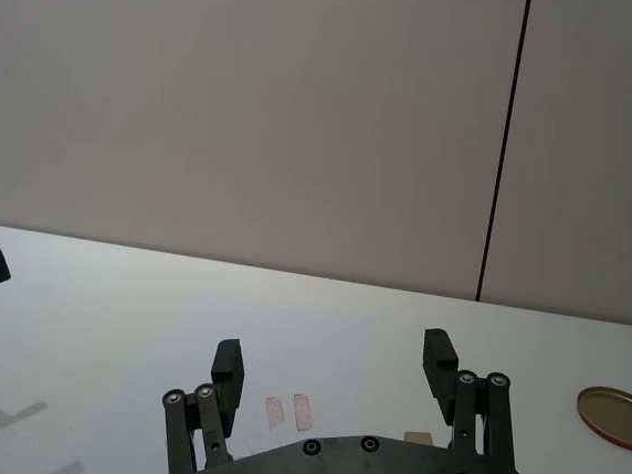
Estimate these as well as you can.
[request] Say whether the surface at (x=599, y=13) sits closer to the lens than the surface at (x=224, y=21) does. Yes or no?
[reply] Yes.
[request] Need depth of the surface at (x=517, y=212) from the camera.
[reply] That's 51.1 cm.
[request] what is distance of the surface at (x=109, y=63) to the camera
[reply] 58.7 cm or so.
